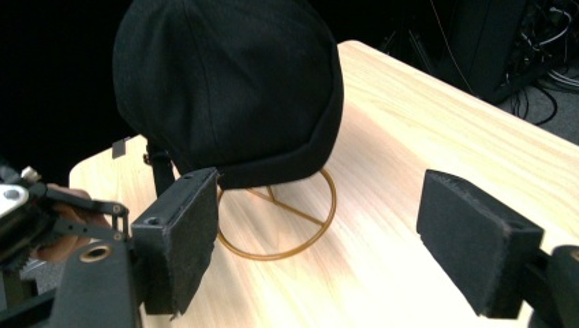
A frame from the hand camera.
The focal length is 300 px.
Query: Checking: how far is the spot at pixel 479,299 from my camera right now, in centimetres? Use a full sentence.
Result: Relative to the camera, the spot at pixel 479,299 sits at a depth of 7.2 cm.
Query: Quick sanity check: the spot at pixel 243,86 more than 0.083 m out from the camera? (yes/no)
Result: Yes
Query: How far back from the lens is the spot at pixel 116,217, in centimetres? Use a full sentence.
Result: The spot at pixel 116,217 lies at roughly 24.3 cm from the camera.
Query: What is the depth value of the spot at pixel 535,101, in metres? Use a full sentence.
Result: The spot at pixel 535,101 sits 1.301 m from the camera.
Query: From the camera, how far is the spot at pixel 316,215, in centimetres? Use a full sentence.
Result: In camera coordinates, the spot at pixel 316,215 has a depth of 35.5 cm.
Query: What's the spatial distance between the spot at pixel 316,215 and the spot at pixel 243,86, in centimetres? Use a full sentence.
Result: distance from the spot at pixel 316,215 to the spot at pixel 243,86 is roughly 21.5 cm
